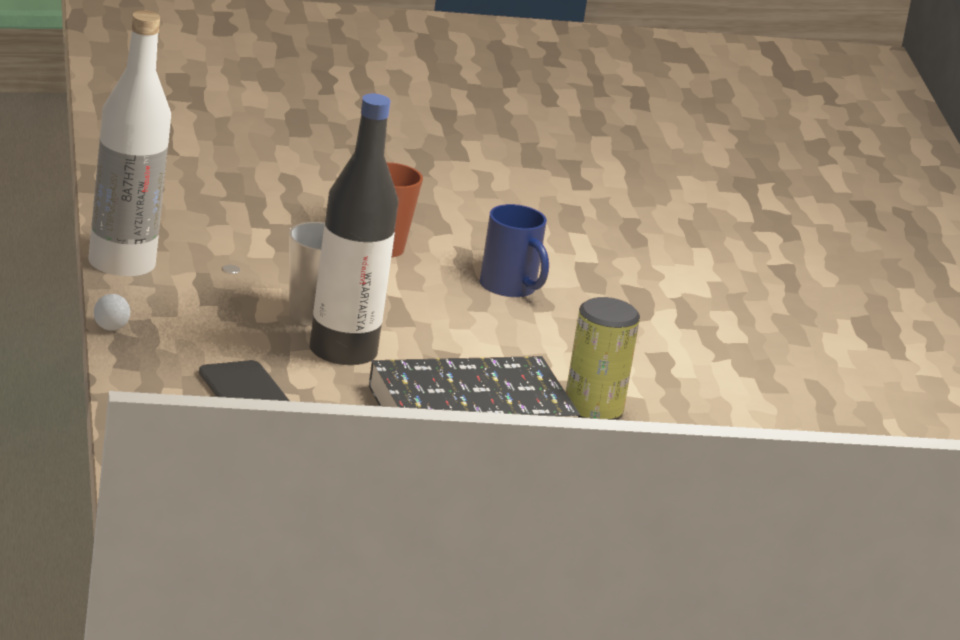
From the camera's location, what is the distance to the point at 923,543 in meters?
3.586

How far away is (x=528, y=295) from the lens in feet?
13.748

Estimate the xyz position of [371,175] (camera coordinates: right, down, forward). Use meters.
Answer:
(-0.116, -0.154, 3.892)

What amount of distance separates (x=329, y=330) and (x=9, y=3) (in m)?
1.682

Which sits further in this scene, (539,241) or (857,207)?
(857,207)

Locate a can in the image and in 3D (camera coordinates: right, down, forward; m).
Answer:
(602, 357), at (0.131, 0.040, 3.899)

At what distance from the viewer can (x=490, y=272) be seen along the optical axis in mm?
4177

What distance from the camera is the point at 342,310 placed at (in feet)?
12.952

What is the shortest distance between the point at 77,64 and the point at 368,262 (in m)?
0.827

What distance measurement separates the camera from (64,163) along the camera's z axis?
608.8 centimetres

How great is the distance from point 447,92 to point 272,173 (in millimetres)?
376

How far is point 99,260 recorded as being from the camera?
409.7 cm

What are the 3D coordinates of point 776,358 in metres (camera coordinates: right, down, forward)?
(0.336, 0.044, 4.132)

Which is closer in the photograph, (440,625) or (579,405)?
(440,625)

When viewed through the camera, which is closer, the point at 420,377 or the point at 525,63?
the point at 420,377

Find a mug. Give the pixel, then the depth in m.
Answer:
(514, 251), 4.154 m

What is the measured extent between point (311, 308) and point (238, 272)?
0.143m

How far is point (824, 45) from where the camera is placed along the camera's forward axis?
5003mm

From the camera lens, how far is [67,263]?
5.760 meters
